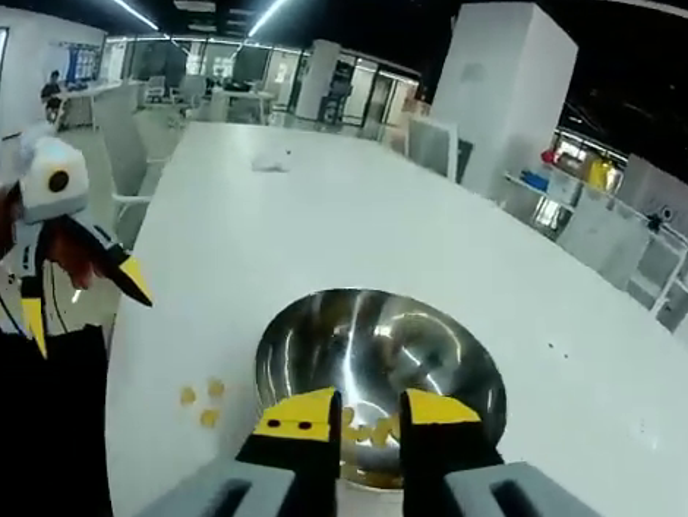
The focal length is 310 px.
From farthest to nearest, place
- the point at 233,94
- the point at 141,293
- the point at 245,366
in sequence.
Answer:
the point at 233,94 → the point at 245,366 → the point at 141,293

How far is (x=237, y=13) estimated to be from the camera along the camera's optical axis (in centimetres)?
454.0

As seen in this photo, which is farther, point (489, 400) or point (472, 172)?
point (472, 172)

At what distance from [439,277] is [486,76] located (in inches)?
114.87

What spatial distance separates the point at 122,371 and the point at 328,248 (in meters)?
0.389

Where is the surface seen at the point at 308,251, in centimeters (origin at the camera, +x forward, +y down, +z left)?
(52.2, -1.2, 6.1)

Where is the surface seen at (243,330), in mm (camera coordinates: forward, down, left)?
(335, 82, 116)

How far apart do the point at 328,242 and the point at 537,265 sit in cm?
54.8

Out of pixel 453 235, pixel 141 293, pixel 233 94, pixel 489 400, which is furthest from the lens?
pixel 233 94

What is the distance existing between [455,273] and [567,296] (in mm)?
301

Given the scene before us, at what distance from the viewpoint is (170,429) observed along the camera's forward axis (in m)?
0.207

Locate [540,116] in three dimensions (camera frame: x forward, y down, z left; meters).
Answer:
(2.520, -1.496, -2.051)

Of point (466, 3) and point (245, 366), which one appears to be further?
point (466, 3)

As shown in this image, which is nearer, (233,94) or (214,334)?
(214,334)

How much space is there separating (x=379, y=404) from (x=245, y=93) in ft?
18.914

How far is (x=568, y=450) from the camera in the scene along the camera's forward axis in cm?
23.4

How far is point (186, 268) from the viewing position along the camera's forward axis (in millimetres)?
403

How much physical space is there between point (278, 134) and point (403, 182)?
745mm

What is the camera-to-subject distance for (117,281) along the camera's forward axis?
0.232 meters

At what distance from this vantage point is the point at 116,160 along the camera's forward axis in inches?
35.12

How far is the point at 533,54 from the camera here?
2.073 m

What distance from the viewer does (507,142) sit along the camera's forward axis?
251.5cm

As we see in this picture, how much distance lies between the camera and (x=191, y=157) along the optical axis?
0.853 metres
